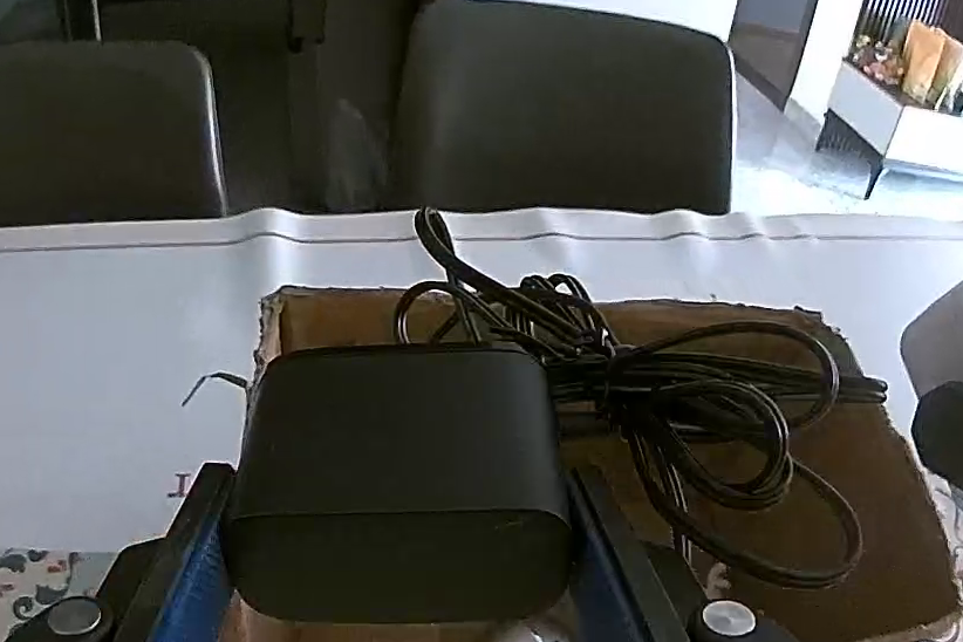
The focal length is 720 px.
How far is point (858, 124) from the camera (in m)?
2.223
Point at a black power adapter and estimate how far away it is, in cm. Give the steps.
Position in the image: (397, 482)
Endpoints: (236, 485), (566, 485)
Apparent span = 566 - 236 = 330 px
True span ≈ 4.9 cm
Distance = focal length * true span / apparent span = 720 * 4.9 / 330 = 10.7 cm
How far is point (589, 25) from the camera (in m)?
0.708
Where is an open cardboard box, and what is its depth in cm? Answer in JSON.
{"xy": [893, 567], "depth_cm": 20.3}
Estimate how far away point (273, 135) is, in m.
2.125
